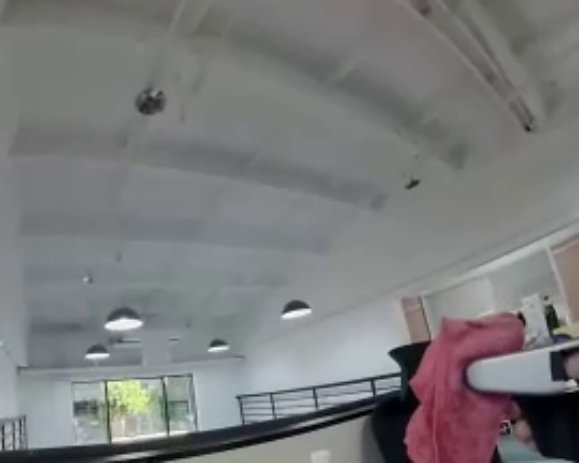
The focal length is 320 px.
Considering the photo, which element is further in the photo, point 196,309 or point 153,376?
point 196,309

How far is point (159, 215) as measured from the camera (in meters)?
4.092

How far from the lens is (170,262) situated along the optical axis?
5.003 metres

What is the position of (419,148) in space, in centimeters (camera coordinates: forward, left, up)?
(453.2, -169.9, 107.7)

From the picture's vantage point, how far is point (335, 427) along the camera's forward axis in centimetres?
71.9

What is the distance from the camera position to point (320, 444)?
67.1 cm

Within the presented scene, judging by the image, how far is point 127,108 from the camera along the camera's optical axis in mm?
2729

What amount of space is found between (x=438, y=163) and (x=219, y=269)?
385.5 centimetres

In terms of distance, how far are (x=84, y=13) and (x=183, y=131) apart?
1.520 meters

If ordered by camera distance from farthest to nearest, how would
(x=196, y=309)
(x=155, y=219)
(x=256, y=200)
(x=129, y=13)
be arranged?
(x=196, y=309), (x=256, y=200), (x=155, y=219), (x=129, y=13)

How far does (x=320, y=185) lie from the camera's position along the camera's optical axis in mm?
4834

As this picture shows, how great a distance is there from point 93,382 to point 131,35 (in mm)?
5382

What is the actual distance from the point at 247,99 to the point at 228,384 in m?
4.971

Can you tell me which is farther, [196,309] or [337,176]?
[196,309]

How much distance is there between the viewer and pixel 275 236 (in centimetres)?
554.6

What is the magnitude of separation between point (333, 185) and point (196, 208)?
197.5cm

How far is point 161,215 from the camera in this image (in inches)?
161.84

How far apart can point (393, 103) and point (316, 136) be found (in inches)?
36.20

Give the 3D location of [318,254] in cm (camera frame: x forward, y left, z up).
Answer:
(648.8, -55.3, -41.8)

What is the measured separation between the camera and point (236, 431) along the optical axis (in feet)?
2.010

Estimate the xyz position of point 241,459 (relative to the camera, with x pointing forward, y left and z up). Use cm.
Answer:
(54.4, 6.3, -44.5)

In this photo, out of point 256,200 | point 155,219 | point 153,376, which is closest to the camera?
point 155,219

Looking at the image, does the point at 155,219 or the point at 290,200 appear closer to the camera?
the point at 155,219
